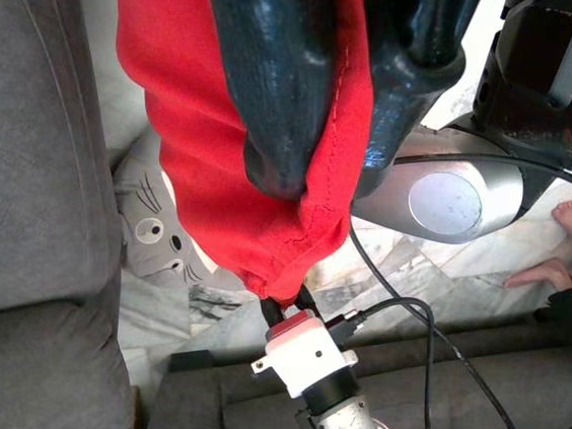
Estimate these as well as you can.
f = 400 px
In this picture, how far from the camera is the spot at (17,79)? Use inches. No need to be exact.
16 inches
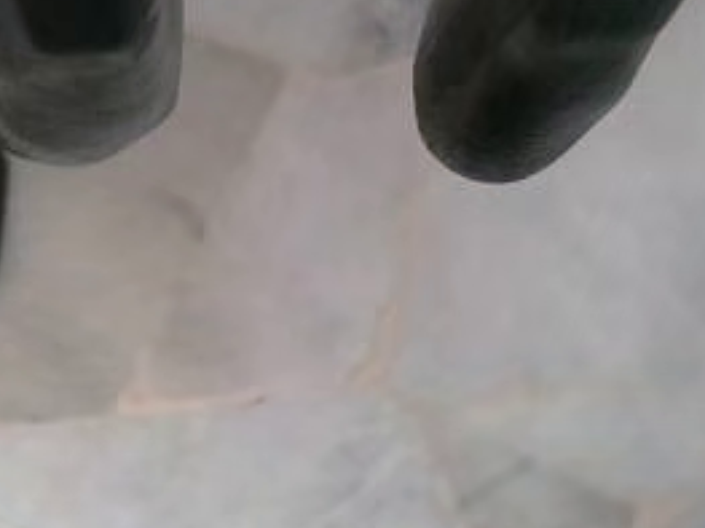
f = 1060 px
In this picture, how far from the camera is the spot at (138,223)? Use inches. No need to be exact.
24 inches
